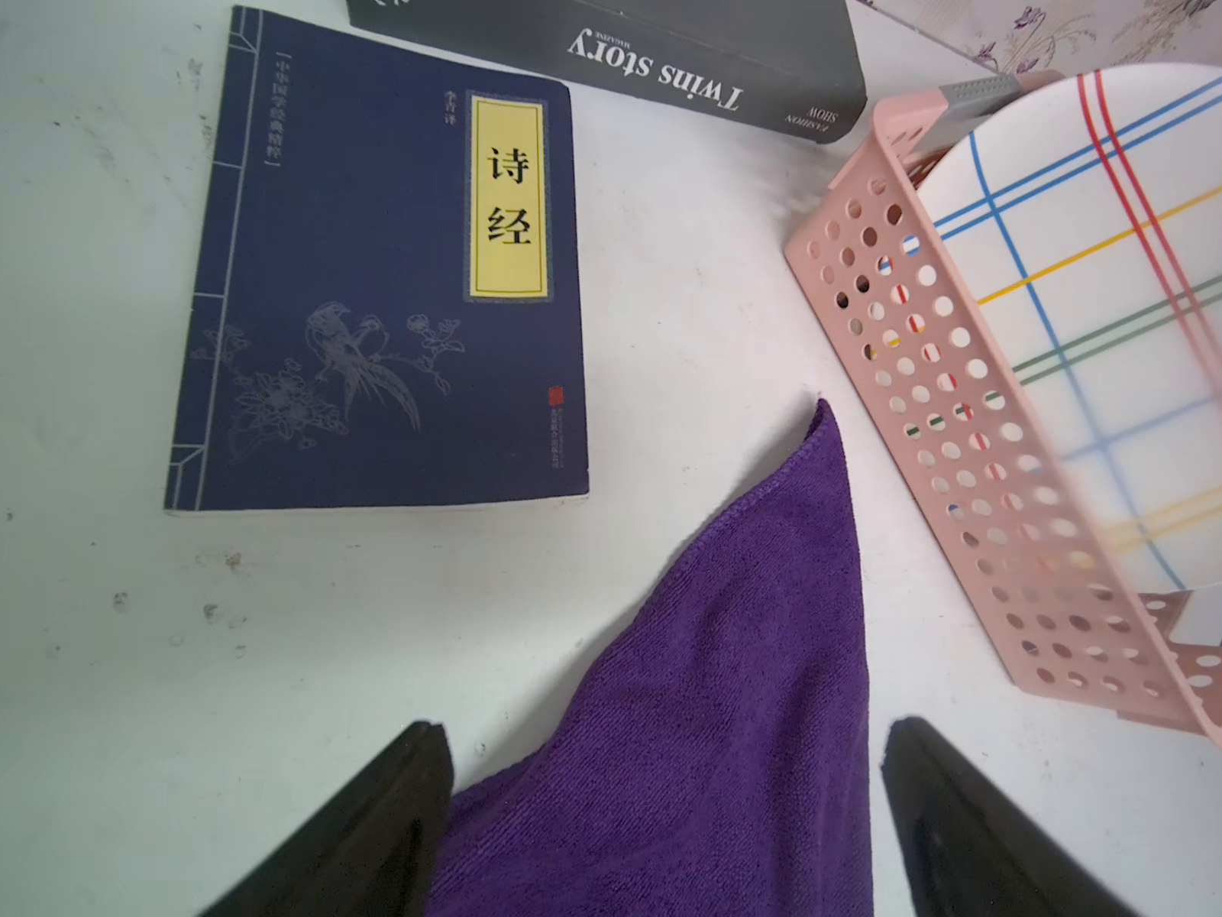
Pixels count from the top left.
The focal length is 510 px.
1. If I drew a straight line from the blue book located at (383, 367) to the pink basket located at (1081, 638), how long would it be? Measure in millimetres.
roughly 319mm
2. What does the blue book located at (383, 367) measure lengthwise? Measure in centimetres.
roughly 18.5cm
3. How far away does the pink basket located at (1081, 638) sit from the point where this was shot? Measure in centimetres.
roughly 23.8cm
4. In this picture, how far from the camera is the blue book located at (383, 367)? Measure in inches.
roughly 7.4in
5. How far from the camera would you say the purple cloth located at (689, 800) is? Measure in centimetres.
roughly 19.0cm
